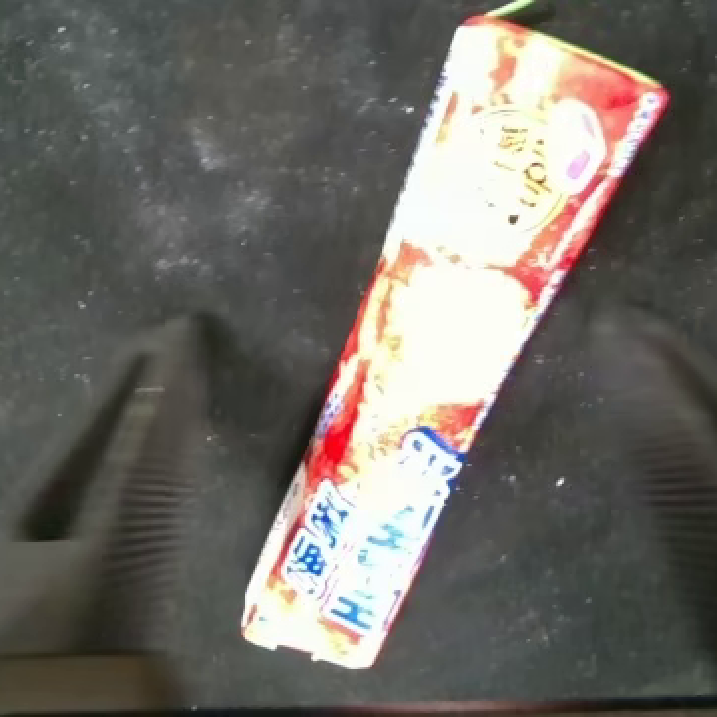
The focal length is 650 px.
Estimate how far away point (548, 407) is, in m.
0.130
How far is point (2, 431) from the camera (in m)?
0.132
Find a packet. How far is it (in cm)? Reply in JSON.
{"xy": [447, 359], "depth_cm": 10.3}
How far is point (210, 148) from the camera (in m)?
0.109
